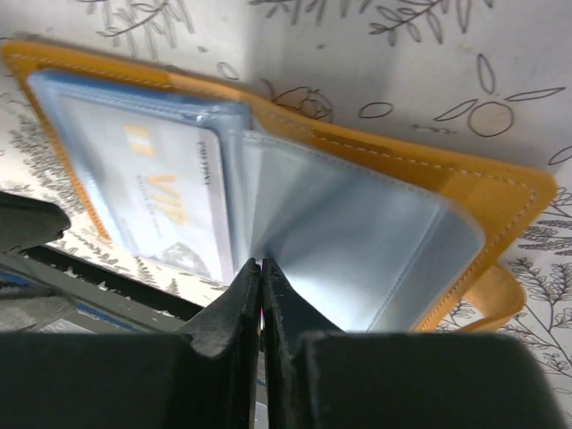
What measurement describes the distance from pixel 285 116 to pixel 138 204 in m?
0.074

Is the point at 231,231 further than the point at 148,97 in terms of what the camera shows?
Yes

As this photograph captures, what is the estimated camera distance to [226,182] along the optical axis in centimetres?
12.4

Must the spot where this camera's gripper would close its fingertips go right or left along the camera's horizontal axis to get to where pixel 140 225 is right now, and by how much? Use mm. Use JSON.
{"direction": "left", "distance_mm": 51}

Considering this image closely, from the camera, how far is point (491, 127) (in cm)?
9.2

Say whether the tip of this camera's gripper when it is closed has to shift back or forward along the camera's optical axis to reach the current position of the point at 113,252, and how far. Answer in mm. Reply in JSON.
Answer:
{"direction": "forward", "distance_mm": 66}

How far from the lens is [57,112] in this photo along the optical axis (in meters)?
0.123

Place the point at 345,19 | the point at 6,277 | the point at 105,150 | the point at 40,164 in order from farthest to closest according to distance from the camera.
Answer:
the point at 6,277 > the point at 40,164 > the point at 105,150 > the point at 345,19

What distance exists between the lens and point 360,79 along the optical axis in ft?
0.304

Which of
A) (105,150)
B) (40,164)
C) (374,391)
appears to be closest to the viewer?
(374,391)

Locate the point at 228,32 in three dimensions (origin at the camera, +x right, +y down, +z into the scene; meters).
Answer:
(-0.014, -0.044, 0.094)

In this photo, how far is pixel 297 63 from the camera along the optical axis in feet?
0.310

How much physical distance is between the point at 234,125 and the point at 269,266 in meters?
0.050

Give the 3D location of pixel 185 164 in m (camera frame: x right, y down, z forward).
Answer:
(-0.032, -0.016, 0.122)

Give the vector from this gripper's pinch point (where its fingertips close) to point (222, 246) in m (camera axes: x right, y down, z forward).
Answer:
(-0.015, -0.008, 0.001)

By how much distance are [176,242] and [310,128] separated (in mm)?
83

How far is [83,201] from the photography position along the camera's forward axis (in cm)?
17.6

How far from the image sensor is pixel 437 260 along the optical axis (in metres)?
0.119

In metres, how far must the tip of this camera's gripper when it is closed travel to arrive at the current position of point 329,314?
0.032

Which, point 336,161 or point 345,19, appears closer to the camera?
point 345,19

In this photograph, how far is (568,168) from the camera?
0.306 feet

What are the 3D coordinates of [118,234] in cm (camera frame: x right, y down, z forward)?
(-7.7, 0.9, 17.2)

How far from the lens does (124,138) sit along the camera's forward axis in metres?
0.122

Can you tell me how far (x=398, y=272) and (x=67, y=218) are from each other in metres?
0.121

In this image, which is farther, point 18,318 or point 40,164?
point 40,164

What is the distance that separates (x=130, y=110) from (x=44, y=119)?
0.178 ft

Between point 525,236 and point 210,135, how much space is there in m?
0.094
